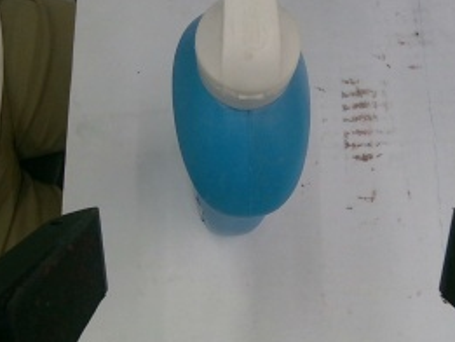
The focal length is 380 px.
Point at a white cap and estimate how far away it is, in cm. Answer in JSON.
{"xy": [248, 47], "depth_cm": 10.9}
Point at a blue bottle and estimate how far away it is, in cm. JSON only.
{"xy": [241, 81], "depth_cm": 11.4}
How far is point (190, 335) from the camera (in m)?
0.28
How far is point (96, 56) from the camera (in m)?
0.31
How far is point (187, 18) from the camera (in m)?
0.32
